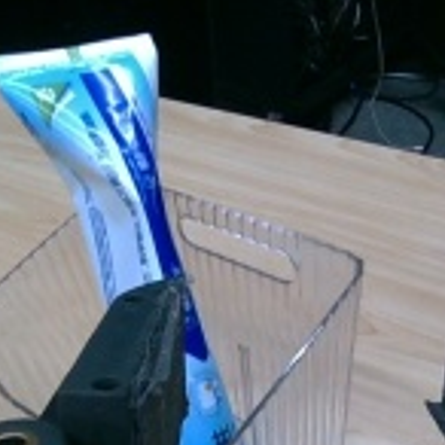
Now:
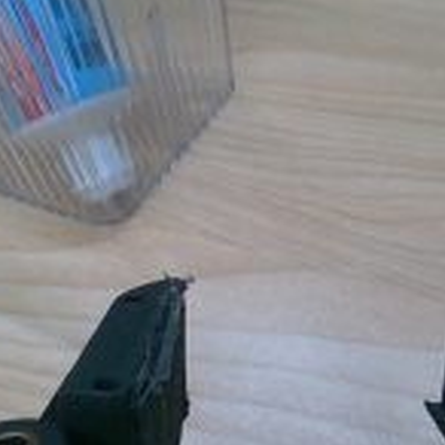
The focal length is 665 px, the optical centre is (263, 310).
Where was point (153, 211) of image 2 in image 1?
out of view
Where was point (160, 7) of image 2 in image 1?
out of view
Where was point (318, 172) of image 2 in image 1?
out of view
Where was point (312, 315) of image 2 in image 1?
out of view
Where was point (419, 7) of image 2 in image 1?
out of view
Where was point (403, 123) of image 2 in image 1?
out of view
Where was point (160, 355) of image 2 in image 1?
on the gripper
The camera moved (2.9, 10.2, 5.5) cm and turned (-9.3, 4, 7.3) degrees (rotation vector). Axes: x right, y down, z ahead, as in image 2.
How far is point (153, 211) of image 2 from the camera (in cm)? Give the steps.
In image 1: out of view, so can't triangulate
Depth by eye ~ 20.8 cm
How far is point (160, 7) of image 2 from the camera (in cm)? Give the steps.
In image 1: out of view, so can't triangulate
Depth by eye ~ 18.1 cm
